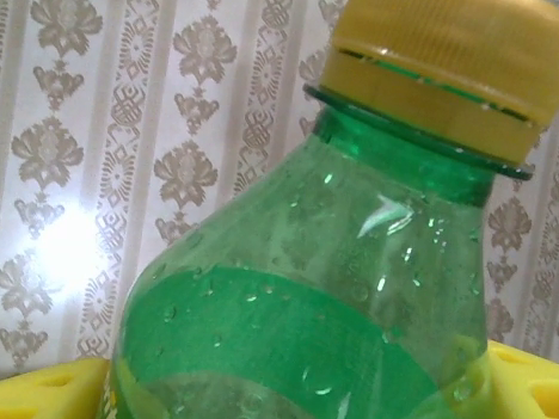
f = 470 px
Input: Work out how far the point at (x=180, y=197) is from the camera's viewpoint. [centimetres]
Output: 50.2 cm
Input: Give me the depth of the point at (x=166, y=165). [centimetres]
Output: 49.5 cm
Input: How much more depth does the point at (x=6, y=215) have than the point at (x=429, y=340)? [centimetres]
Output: 39.6 cm
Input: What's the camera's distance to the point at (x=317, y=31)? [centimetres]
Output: 52.4 cm
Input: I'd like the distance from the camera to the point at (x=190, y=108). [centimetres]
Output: 49.6 cm
